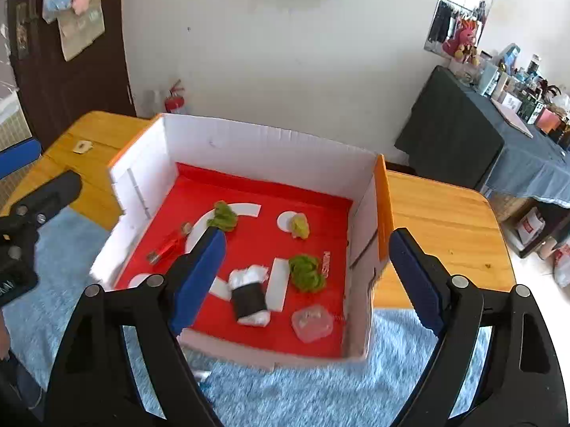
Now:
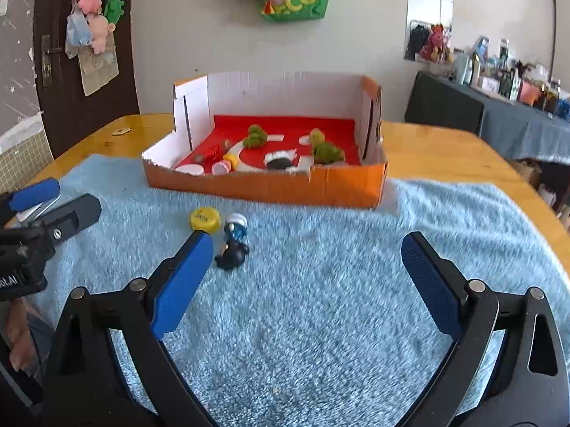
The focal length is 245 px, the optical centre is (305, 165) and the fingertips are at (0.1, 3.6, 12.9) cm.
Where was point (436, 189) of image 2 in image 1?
[417, 330]
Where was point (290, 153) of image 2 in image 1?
[261, 273]
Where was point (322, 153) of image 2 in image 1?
[300, 278]
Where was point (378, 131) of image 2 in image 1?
[371, 285]
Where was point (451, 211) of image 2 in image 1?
[422, 359]
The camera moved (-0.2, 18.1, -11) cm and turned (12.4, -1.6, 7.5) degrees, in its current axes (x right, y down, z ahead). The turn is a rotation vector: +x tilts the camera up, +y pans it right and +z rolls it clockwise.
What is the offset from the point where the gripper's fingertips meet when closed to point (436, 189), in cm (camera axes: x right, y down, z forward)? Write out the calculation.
Same point in image 1: (417, 330)
Lens distortion: too large to triangulate
Estimated depth: about 27.5 cm
Right of the camera: about 16.4 cm
Down from the camera: about 3.1 cm
Offset = (right, down, depth) - fingertips = (16.4, 3.1, 27.5) - (0.1, 3.6, 12.9) = (16.3, -0.5, 14.6) cm
Would the fingertips close on that exact spot? no
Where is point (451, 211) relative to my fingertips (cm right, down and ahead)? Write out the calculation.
Same point in image 1: (422, 359)
Lens distortion: too large to triangulate
Estimated depth: about 23.8 cm
Right of the camera: about 16.4 cm
Down from the camera: about 5.3 cm
Offset = (right, down, depth) - fingertips = (16.4, 5.3, 23.8) - (0.1, 3.6, 12.9) = (16.3, 1.7, 10.9) cm
Would the fingertips close on that exact spot? no
